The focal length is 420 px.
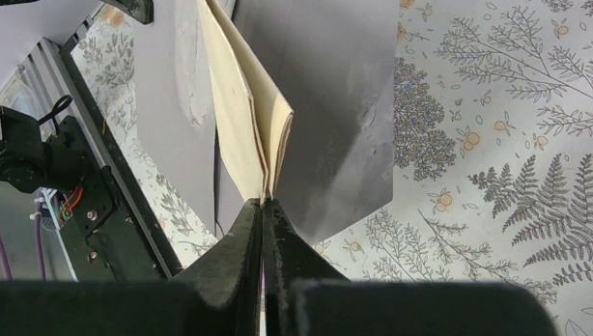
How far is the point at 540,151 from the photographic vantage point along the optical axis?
0.361 metres

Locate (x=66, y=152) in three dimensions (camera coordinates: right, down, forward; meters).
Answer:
(-0.323, -0.022, 0.561)

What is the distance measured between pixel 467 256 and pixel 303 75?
289 mm

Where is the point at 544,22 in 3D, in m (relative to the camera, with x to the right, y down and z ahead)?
(0.218, -0.129, 0.380)

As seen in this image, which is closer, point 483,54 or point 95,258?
point 483,54

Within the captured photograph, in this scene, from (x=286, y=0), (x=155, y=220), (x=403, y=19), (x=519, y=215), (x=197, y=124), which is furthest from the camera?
(x=155, y=220)

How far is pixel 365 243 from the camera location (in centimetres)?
40.5

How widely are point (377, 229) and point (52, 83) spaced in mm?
603

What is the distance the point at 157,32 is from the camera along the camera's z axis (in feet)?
0.654

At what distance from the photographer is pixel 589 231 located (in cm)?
33.6

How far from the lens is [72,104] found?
636mm

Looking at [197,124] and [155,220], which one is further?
[155,220]

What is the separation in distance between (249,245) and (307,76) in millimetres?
64

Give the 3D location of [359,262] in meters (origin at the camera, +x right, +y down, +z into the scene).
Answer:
(0.059, 0.089, 0.404)

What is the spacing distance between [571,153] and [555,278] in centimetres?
10.1

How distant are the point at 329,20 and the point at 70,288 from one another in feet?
0.362

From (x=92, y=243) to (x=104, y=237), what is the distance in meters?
0.024

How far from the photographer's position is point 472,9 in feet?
1.339

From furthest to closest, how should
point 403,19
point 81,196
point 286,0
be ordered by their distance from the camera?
point 81,196
point 403,19
point 286,0

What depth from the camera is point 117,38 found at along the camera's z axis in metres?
0.631

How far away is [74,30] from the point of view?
76.0 cm

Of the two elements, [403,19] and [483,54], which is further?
[403,19]

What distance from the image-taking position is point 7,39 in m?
0.697
